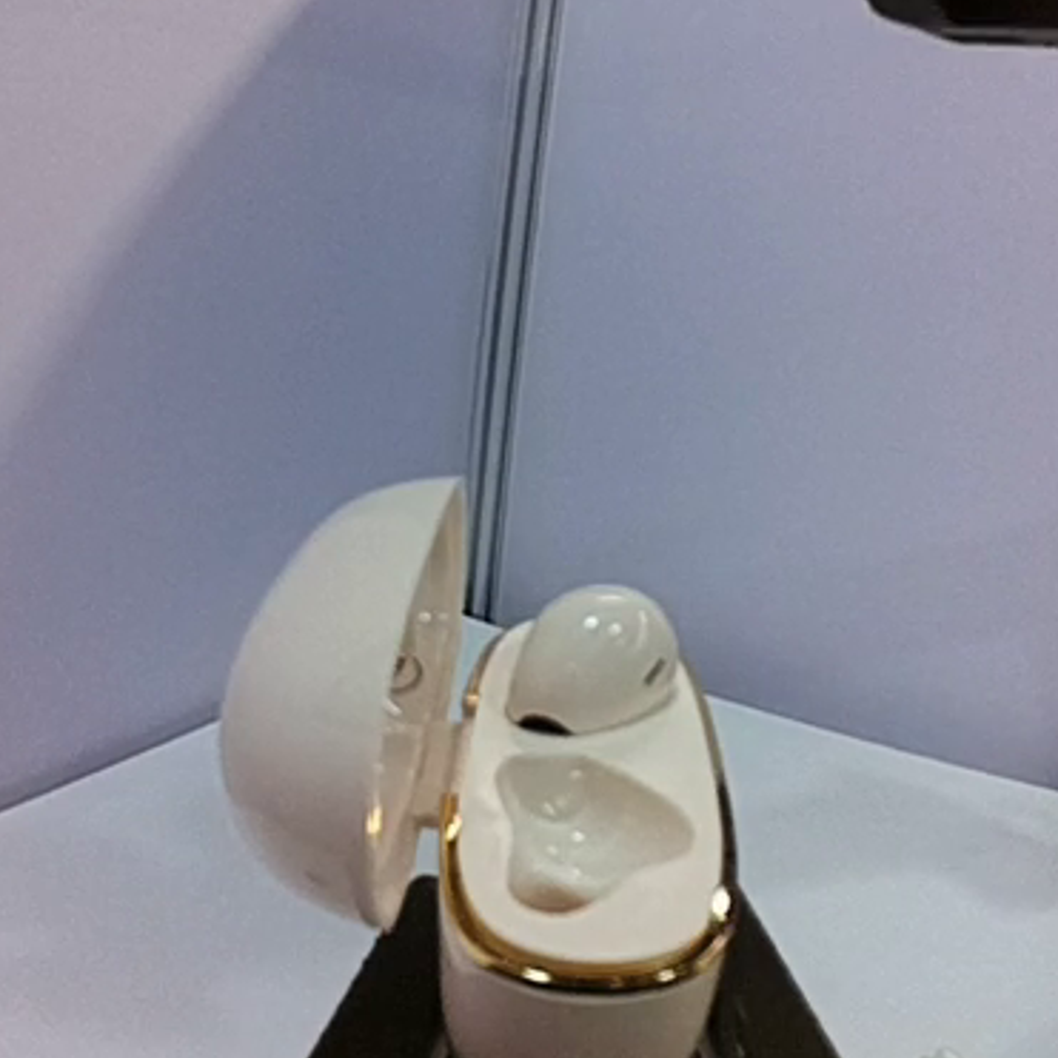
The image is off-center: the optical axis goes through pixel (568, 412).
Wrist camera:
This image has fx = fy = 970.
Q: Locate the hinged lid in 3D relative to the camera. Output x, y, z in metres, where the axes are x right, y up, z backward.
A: (-0.018, -0.020, -0.074)
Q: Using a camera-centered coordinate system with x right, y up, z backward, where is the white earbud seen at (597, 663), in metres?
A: (0.003, -0.022, -0.082)
